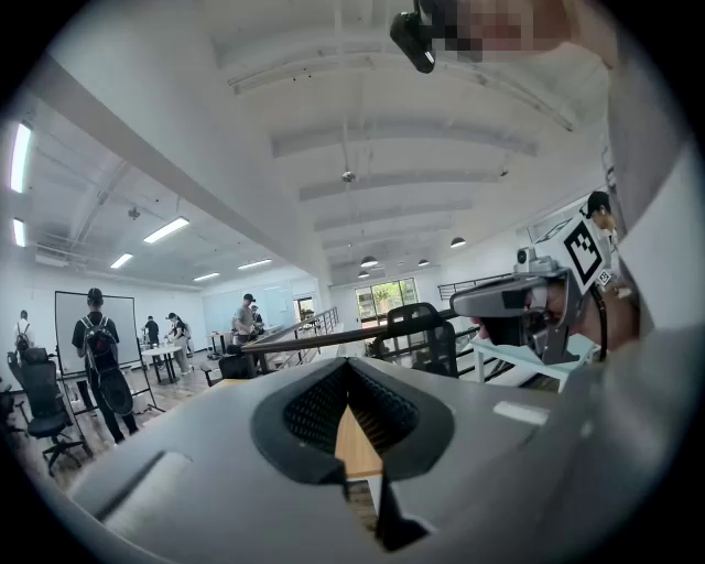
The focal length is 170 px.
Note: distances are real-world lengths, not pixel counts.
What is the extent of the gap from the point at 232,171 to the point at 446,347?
2.25m

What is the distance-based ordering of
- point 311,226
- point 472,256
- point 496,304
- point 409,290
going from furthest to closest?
point 409,290 > point 472,256 > point 311,226 > point 496,304

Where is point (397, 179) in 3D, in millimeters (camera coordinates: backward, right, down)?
(-3611, 1191, -2450)

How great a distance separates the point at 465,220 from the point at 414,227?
221.1 centimetres

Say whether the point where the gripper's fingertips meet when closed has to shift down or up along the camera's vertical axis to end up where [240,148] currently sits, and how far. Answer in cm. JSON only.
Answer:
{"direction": "up", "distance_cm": 143.9}

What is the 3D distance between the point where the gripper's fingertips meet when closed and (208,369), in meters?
2.36

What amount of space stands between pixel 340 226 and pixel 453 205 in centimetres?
408.4

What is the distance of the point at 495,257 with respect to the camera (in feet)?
15.91

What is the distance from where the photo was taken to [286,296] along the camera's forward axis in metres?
5.88

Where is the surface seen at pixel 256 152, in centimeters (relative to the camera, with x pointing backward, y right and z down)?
(-163.7, -116.8, -160.6)

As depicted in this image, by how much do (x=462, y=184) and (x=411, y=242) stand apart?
3465 millimetres

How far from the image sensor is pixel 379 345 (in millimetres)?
989

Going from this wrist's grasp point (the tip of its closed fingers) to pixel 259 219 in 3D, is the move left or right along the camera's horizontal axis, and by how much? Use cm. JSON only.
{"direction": "left", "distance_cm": 104.1}

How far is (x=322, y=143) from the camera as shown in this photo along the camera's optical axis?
213.5 cm

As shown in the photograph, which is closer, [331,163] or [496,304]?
[496,304]

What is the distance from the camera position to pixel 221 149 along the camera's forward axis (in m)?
1.00

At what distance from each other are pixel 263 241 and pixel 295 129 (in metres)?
1.80

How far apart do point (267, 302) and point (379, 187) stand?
17.481 feet

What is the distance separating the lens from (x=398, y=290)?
24.824 feet

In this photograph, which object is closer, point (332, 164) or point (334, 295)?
point (332, 164)

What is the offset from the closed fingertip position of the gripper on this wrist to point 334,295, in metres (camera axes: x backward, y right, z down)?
(-7.603, -0.669, 0.735)

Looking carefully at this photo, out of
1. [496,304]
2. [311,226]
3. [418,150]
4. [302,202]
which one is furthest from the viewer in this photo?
[311,226]

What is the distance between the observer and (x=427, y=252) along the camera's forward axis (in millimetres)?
7591

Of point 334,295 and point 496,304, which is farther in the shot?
point 334,295

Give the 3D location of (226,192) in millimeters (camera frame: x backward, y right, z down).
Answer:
(-1131, -1040, -742)

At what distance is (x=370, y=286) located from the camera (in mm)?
7644

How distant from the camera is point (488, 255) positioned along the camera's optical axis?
16.832ft
